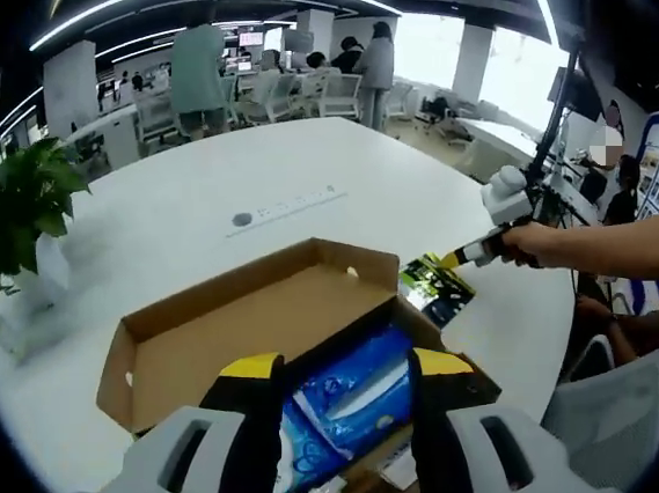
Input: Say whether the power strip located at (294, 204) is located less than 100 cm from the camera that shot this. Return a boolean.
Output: True
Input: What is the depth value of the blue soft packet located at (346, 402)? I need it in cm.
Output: 18.3
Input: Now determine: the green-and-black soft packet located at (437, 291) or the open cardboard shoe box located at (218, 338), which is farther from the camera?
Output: green-and-black soft packet
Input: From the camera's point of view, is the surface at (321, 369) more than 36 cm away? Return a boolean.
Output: False
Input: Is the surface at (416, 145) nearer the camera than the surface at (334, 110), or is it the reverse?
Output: surface at (334, 110)
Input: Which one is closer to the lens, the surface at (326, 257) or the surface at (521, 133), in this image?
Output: surface at (326, 257)
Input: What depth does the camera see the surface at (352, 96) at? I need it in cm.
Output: 259.1
